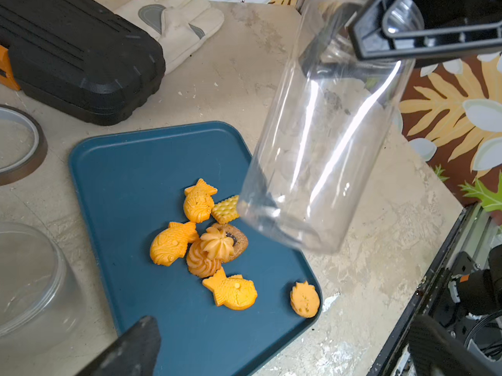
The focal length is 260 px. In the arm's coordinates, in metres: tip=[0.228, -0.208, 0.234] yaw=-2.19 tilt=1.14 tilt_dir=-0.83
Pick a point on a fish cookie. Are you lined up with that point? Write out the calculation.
Fish cookie: pixel (234, 290)
Spot straight below the gripper: (193, 365)
Offset right in the image ≈ 0.028 m
Offset up in the image ≈ 0.067 m
Image right, in the arm's axes = (cos(yaw), sin(yaw)) = (cos(-2.19), sin(-2.19)) = (-0.580, -0.814)
Image up, in the arm's axes = (-sin(yaw), cos(yaw)) = (0.814, -0.580)
Move = offset right * image right + offset up * image up = 0.028 * (-0.580, -0.814) + 0.067 * (0.814, -0.580) = (0.038, -0.062) m
Goal = tip + move = (0.228, -0.208) + (0.038, -0.062) = (0.266, -0.270) m
Distance to move = sqrt(0.038^2 + (-0.062)^2) = 0.073 m
Lined up (within 0.02 m)? 0.073 >= 0.02, so no
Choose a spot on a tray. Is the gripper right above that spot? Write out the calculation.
Tray: pixel (134, 170)
Spot straight below the gripper: (193, 365)
Offset right in the image ≈ -0.112 m
Offset up in the image ≈ 0.190 m
Image right, in the arm's axes = (cos(yaw), sin(yaw)) = (cos(-2.19), sin(-2.19)) = (-0.580, -0.814)
Image up, in the arm's axes = (-sin(yaw), cos(yaw)) = (0.814, -0.580)
Move = offset right * image right + offset up * image up = -0.112 * (-0.580, -0.814) + 0.190 * (0.814, -0.580) = (0.220, -0.019) m
Goal = tip + move = (0.228, -0.208) + (0.220, -0.019) = (0.448, -0.227) m
Distance to move = sqrt(0.220^2 + (-0.019)^2) = 0.221 m
Lined up (within 0.02 m)? 0.221 >= 0.02, so no
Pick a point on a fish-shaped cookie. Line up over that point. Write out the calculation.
Fish-shaped cookie: pixel (173, 239)
Spot straight below the gripper: (193, 365)
Offset right in the image ≈ -0.048 m
Offset up in the image ≈ 0.109 m
Image right, in the arm's axes = (cos(yaw), sin(yaw)) = (cos(-2.19), sin(-2.19)) = (-0.580, -0.814)
Image up, in the arm's axes = (-sin(yaw), cos(yaw)) = (0.814, -0.580)
Move = offset right * image right + offset up * image up = -0.048 * (-0.580, -0.814) + 0.109 * (0.814, -0.580) = (0.117, -0.024) m
Goal = tip + move = (0.228, -0.208) + (0.117, -0.024) = (0.345, -0.232) m
Distance to move = sqrt(0.117^2 + (-0.024)^2) = 0.119 m
Lined up before the move (within 0.02 m)? 0.119 >= 0.02, so no
